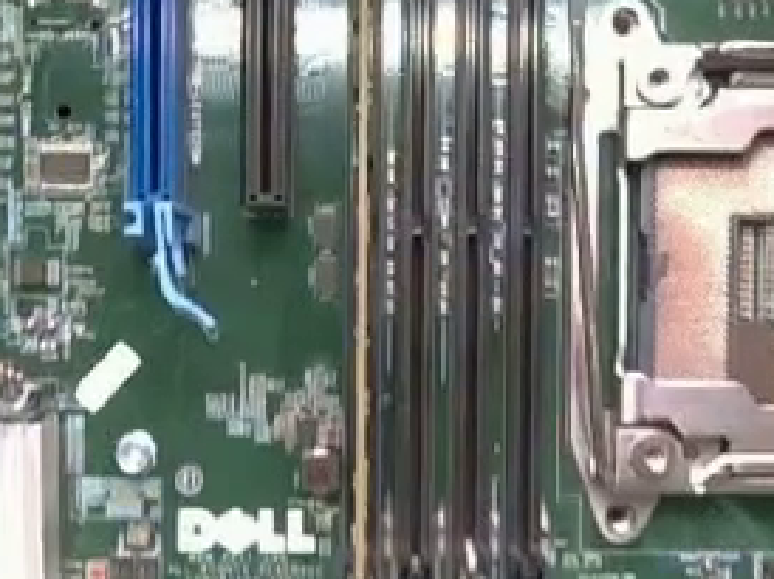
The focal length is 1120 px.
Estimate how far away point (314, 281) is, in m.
0.215
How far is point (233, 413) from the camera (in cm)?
21.6
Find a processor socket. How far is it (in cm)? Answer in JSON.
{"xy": [772, 201], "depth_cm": 21.1}
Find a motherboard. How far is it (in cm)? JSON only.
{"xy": [439, 224], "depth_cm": 21.3}
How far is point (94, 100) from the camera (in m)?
0.215
